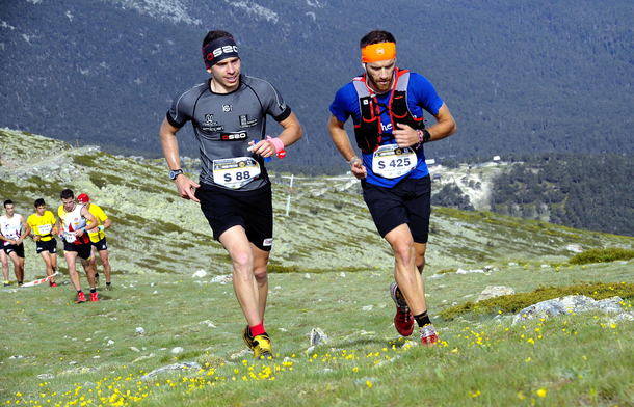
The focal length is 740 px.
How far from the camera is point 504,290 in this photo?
20109mm

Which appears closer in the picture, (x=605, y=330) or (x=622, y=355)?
(x=622, y=355)

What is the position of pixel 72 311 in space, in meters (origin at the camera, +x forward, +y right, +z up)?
(24.75, -8.24, -3.66)

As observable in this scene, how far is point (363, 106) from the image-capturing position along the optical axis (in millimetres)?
10430

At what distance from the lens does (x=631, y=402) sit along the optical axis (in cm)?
521

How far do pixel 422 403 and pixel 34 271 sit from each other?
51067 mm

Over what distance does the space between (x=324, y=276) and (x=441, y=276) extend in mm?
7019

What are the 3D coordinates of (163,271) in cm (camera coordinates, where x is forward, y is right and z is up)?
(6669, -1390, -617)

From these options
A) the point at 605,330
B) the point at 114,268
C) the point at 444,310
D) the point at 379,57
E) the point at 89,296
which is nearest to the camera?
the point at 605,330

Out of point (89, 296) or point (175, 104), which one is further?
point (89, 296)

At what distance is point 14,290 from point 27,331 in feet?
30.9

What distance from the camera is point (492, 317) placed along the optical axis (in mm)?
16266

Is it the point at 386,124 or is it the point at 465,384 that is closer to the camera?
the point at 465,384

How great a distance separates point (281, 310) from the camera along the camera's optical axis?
23.9m

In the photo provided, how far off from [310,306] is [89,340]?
730cm

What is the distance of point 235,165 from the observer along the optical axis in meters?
10.5

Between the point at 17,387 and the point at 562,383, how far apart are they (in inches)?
409

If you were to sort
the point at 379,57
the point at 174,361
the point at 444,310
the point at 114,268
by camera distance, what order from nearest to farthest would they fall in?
the point at 379,57, the point at 174,361, the point at 444,310, the point at 114,268

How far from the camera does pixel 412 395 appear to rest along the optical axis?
247 inches

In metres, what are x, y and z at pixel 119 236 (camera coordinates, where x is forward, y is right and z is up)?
(78.50, -21.14, -3.50)

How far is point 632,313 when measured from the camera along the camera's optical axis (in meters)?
10.1

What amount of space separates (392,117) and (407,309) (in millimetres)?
3000

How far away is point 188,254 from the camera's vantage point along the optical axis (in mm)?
78875
